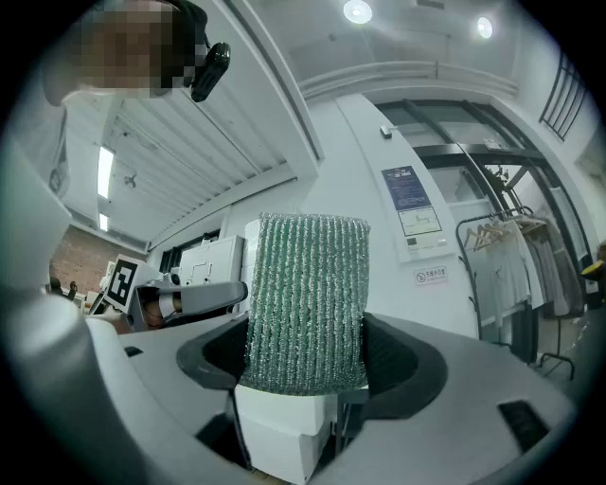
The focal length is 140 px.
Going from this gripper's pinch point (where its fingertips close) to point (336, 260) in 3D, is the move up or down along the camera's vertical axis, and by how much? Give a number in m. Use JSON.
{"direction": "up", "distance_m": 0.042}

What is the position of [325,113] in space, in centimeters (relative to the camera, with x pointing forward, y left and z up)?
(207.9, -37.9, 239.3)

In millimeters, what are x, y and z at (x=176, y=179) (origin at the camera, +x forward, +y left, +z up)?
(1594, 1894, 947)

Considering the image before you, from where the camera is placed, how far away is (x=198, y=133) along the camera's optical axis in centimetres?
113.6

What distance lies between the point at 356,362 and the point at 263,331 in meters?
0.06

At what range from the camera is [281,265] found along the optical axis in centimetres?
8.7

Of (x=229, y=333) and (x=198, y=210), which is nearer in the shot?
(x=229, y=333)

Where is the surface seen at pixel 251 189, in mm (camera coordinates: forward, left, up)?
(1730, 690, 695)

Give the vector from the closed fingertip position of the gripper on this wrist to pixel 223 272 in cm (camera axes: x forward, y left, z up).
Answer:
(74.8, 52.0, -13.6)

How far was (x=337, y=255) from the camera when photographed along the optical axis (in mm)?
91

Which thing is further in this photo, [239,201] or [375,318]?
[239,201]

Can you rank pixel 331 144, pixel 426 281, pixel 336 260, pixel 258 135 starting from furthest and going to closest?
pixel 331 144 > pixel 258 135 > pixel 426 281 > pixel 336 260

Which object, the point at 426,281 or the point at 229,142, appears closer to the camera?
the point at 426,281

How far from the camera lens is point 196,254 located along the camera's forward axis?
3.539 ft

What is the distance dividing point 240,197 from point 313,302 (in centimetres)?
200.5

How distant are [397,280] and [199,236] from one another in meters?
3.07

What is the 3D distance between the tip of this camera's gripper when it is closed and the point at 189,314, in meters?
0.12

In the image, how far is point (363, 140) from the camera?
1.44m

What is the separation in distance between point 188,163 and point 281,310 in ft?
7.61

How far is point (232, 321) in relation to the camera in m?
0.07

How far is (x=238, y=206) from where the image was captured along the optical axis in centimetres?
186.3

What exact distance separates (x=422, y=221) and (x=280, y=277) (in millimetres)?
1223

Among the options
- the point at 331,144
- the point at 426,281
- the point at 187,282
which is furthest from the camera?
the point at 331,144

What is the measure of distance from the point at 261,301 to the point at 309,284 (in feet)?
0.10

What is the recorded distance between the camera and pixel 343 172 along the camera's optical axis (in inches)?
54.32

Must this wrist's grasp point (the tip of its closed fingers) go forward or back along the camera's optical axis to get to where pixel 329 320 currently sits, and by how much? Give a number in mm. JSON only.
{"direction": "back", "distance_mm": 28}

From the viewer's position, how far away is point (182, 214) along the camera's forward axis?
7.513ft
